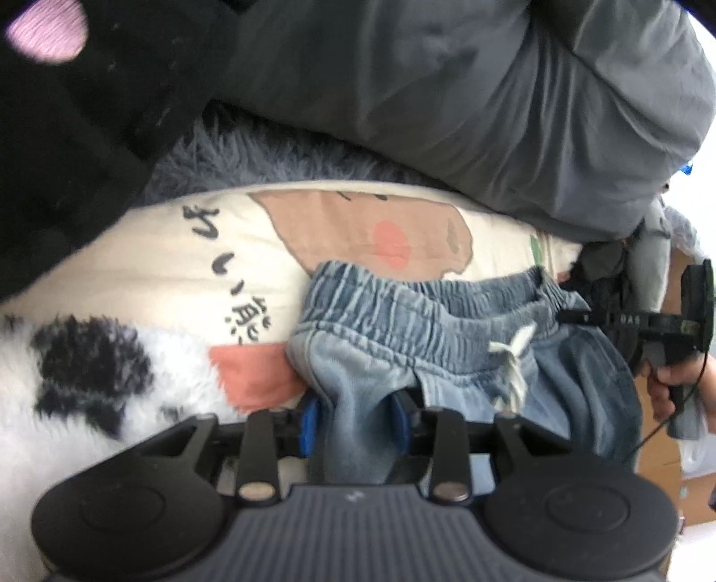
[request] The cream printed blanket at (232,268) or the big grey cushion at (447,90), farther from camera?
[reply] big grey cushion
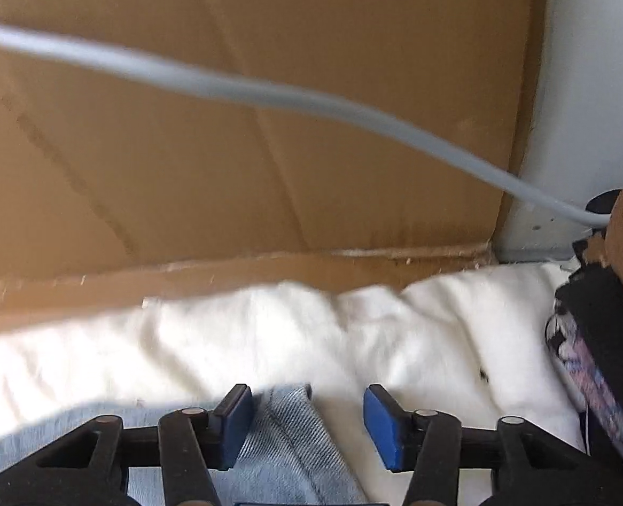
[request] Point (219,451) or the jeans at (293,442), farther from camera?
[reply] jeans at (293,442)
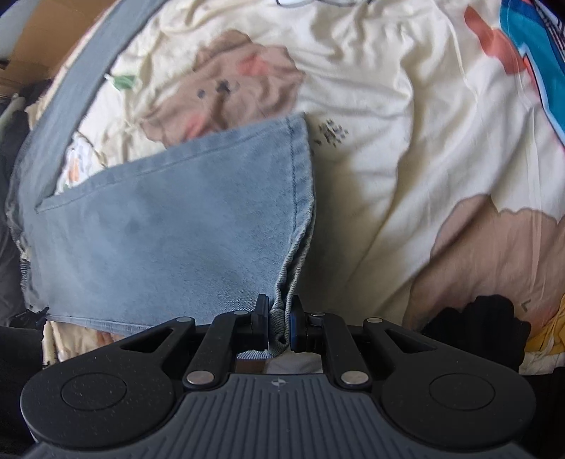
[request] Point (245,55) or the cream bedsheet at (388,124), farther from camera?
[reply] point (245,55)
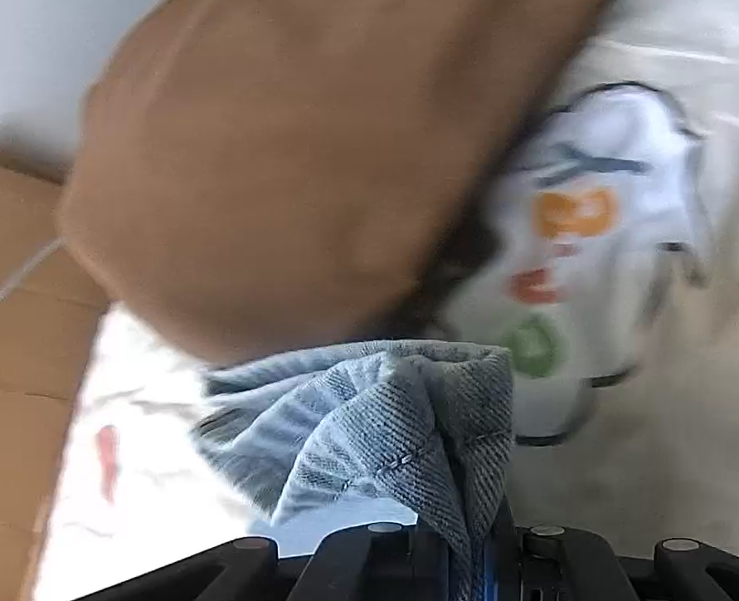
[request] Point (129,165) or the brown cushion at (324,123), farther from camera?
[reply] point (129,165)
